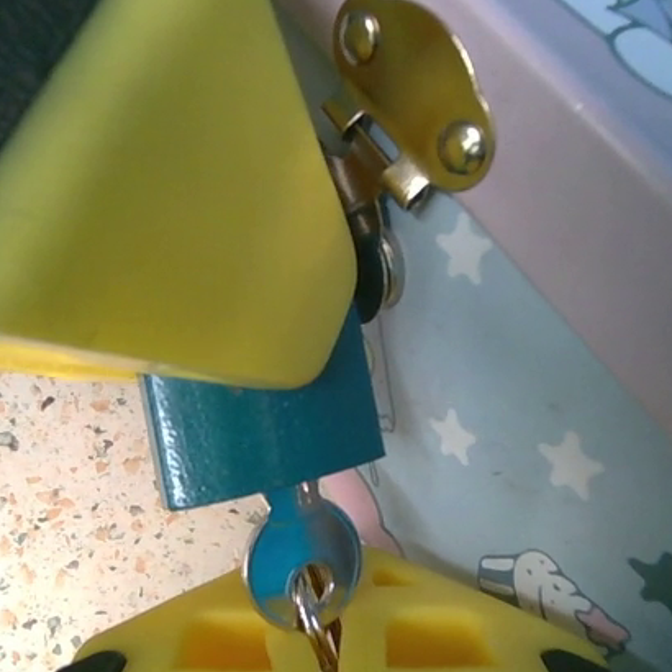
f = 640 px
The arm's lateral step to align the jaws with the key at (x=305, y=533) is 0.003 metres left.
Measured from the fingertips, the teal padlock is 0.041 metres away.
